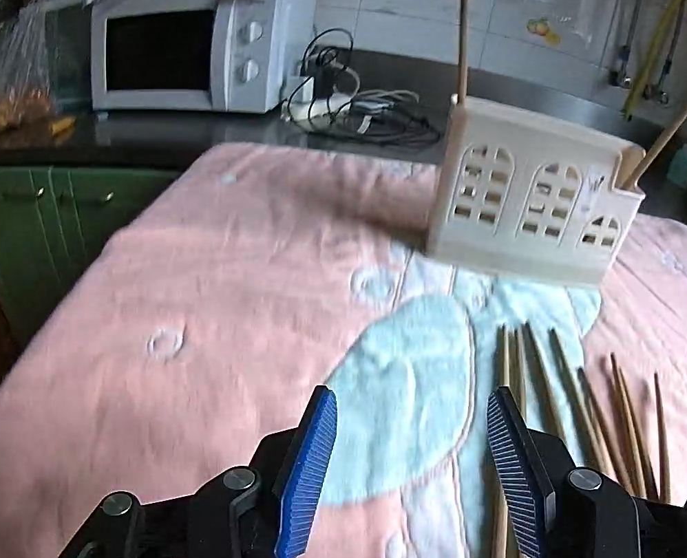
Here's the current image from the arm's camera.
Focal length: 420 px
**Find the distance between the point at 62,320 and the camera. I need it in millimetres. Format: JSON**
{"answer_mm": 276}

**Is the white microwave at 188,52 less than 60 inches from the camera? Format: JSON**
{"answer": true}

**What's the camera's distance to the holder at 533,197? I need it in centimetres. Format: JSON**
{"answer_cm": 32.8}

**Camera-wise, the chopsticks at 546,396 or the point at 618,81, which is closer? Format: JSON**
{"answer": "chopsticks at 546,396"}

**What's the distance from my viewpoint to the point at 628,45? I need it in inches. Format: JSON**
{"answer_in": 32.3}

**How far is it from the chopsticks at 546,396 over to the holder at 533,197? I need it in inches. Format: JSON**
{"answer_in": 6.6}

